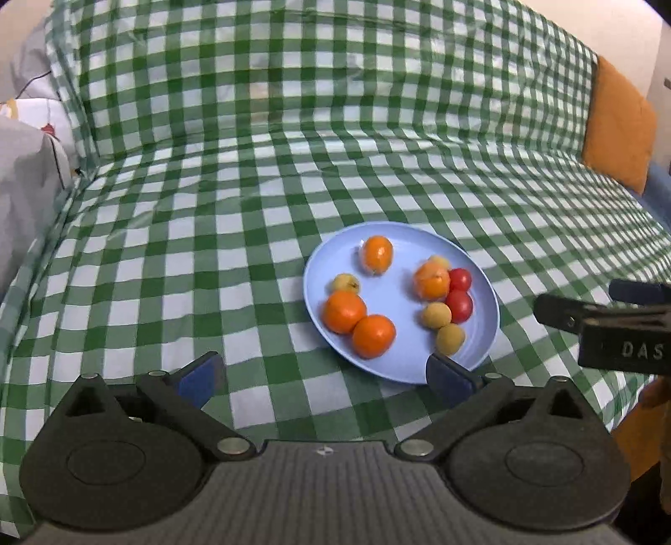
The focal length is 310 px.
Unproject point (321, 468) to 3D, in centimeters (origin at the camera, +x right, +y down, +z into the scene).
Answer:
(-0.1, 3.7, 5.3)

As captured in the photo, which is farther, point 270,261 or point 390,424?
point 270,261

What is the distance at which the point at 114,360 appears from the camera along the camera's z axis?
234mm

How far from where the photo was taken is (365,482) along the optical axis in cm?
4.9

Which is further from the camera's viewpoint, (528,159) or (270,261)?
(528,159)

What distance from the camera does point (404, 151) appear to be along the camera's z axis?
532 mm

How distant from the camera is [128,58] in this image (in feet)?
1.176

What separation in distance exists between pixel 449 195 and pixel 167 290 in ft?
1.393

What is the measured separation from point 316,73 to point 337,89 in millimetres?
54

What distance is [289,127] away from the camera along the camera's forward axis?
1.816ft

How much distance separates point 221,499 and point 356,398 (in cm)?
21.2

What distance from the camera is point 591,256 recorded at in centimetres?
41.6

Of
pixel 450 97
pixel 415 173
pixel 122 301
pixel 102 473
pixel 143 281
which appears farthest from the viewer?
pixel 450 97

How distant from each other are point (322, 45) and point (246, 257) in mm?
439

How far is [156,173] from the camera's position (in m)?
0.440

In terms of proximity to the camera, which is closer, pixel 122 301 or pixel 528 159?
pixel 122 301

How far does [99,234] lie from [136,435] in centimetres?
39.9

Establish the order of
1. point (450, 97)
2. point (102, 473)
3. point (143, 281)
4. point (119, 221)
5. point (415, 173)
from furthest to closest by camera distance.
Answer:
point (450, 97)
point (415, 173)
point (119, 221)
point (143, 281)
point (102, 473)

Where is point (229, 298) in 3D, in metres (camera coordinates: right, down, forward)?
(-0.099, 0.019, 0.304)

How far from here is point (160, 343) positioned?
10.16 inches

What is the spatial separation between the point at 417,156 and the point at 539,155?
0.429 m

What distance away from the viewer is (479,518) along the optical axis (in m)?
0.037

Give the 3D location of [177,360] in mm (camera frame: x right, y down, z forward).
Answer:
(-134, 72, 248)
